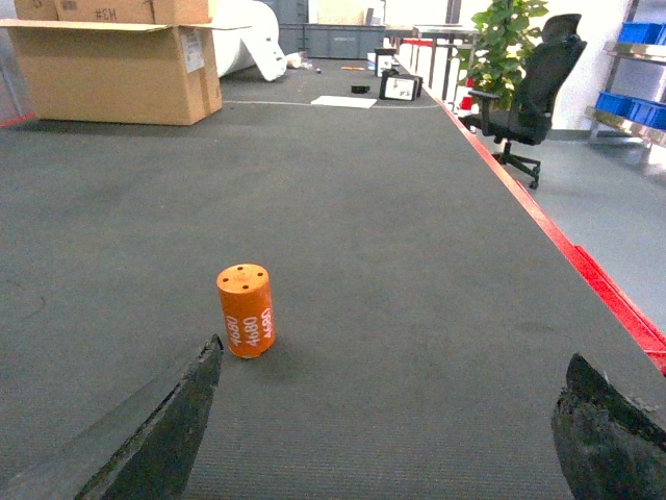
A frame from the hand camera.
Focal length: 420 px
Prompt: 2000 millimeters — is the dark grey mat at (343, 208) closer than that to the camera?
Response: yes

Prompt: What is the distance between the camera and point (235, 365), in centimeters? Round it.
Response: Around 39 centimeters.

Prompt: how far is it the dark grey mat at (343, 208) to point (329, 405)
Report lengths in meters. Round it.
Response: About 0.41 meters apart.

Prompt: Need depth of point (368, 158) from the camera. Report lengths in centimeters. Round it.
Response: About 95 centimeters.

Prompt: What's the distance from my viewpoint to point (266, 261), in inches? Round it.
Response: Looks like 22 inches.

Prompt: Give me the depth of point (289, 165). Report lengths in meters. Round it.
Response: Its depth is about 0.90 meters.

